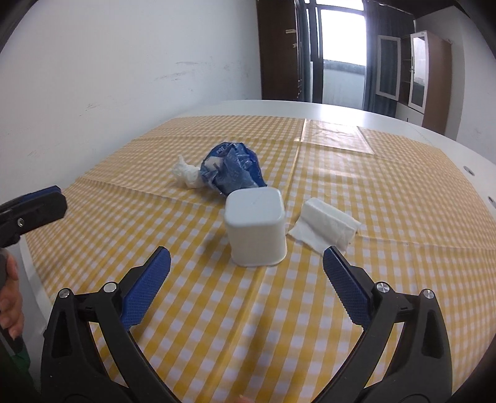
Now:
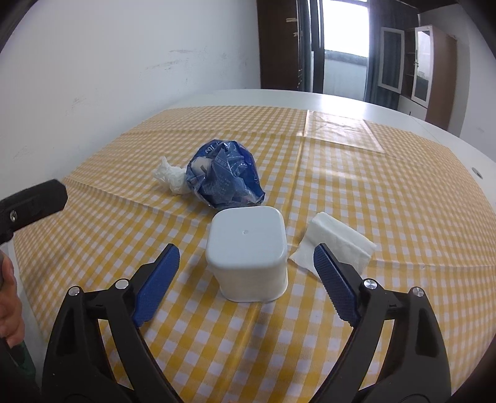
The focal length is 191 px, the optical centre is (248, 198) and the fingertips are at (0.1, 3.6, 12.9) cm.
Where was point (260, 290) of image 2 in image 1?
[264, 255]
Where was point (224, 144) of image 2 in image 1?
[234, 144]
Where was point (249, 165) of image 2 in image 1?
[254, 162]
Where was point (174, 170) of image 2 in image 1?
[190, 167]
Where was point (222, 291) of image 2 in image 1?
[233, 258]
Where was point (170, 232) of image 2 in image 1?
[187, 216]
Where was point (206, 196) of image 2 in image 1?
[219, 186]
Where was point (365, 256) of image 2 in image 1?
[349, 229]
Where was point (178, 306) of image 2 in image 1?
[195, 272]
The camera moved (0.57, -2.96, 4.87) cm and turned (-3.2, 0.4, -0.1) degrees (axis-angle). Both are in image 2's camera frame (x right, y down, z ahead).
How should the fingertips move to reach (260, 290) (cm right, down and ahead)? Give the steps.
Same point in image 1: (264, 255)
Lens distortion: too large to triangulate
Depth by eye ≈ 13.4 cm
Right of the camera ≈ 0.9 cm
Down from the camera ≈ 7.0 cm
Offset = (right, down, depth) - fingertips = (0.9, 7.0, 13.4) - (0.1, 3.6, 12.9) = (0.8, 3.4, 0.5) cm
Would closing now pinch that exact spot? no
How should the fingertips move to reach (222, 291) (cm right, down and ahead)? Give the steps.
Same point in image 1: (233, 258)
Lens distortion: too large to triangulate
Depth by eye ≈ 14.5 cm
Right of the camera ≈ -2.2 cm
Down from the camera ≈ 7.7 cm
Offset = (right, down, depth) - fingertips = (-2.2, 7.7, 14.5) - (0.1, 3.6, 12.9) = (-2.3, 4.1, 1.6) cm
Would closing now pinch that exact spot? no
